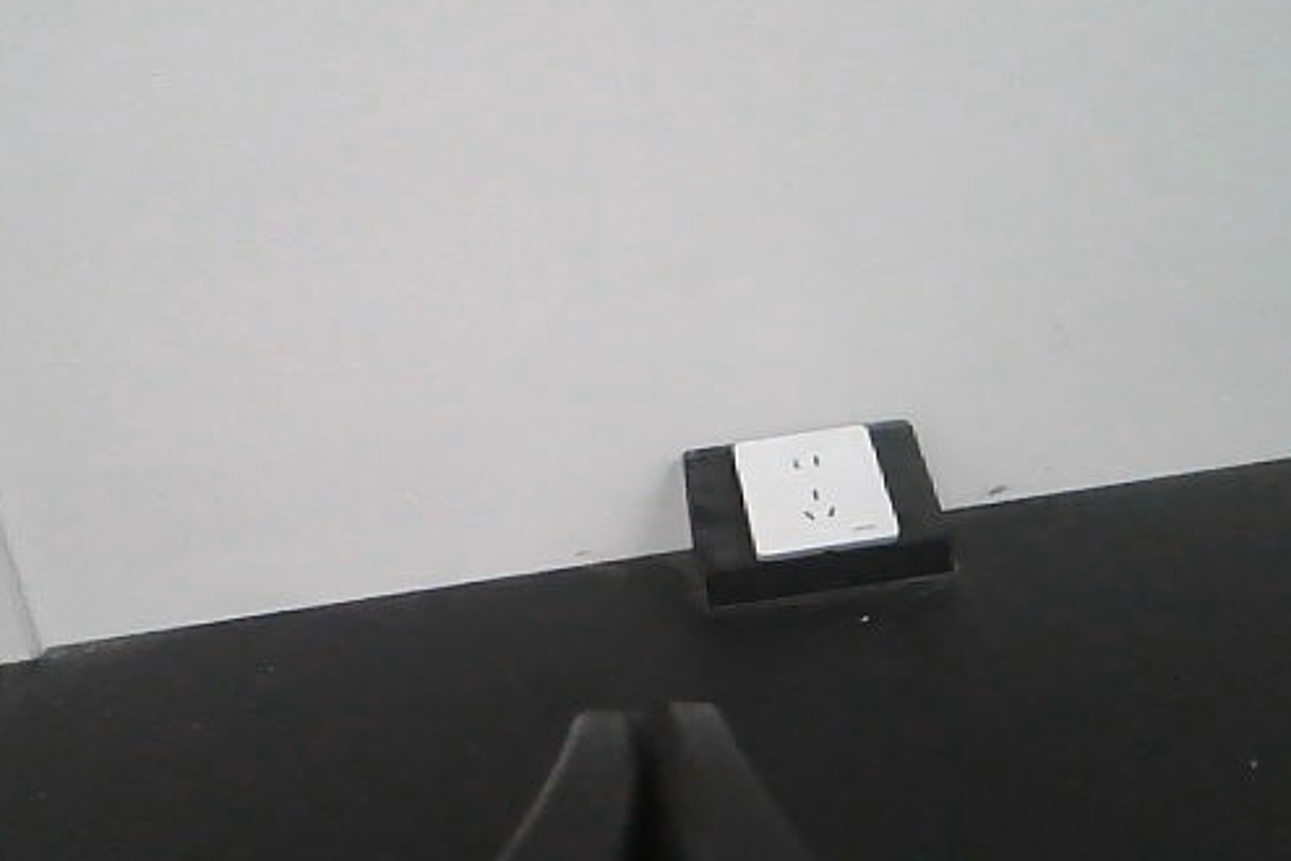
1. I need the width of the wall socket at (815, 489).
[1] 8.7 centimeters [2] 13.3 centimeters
[1] 8.7 centimeters
